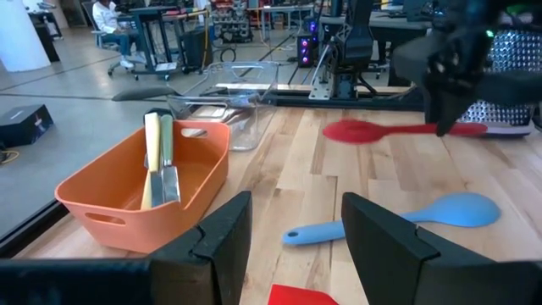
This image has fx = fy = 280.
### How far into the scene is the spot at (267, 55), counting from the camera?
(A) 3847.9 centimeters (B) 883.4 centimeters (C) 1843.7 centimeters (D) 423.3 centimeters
D

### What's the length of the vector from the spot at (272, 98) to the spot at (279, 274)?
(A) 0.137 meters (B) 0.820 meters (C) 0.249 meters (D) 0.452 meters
D

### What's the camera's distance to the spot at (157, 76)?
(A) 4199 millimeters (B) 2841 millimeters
A

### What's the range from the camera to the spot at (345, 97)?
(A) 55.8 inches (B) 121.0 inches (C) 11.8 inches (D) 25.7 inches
D

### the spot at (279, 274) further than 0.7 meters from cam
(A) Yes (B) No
B

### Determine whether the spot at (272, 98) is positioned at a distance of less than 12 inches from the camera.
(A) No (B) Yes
A

